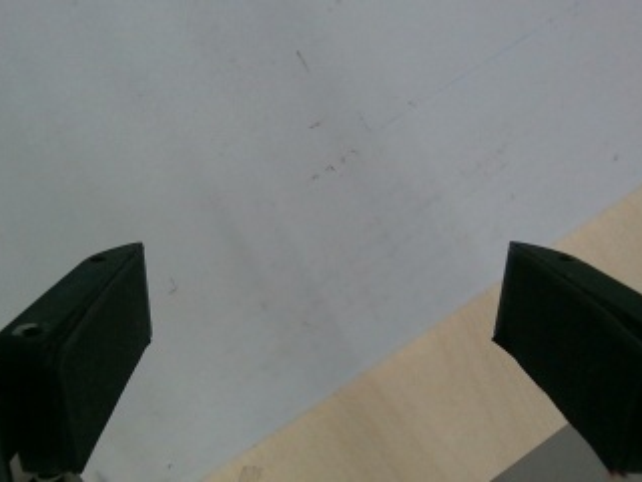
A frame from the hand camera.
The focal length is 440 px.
From the camera's viewpoint, the farther of the spot at pixel column 13, row 314 and the spot at pixel column 458, row 456 is the spot at pixel column 458, row 456.
From the viewpoint of this photo, the spot at pixel column 227, row 109 is 255 millimetres away.
The range from the camera to the spot at pixel column 171, row 227 is 247 millimetres.
The distance from the spot at pixel column 630, row 189 to the spot at pixel column 227, row 109 is 267 millimetres.
The camera is separated from the spot at pixel column 346, row 85 by 269 millimetres.
The estimated depth of the spot at pixel column 630, row 189 from the camera is 305 millimetres.
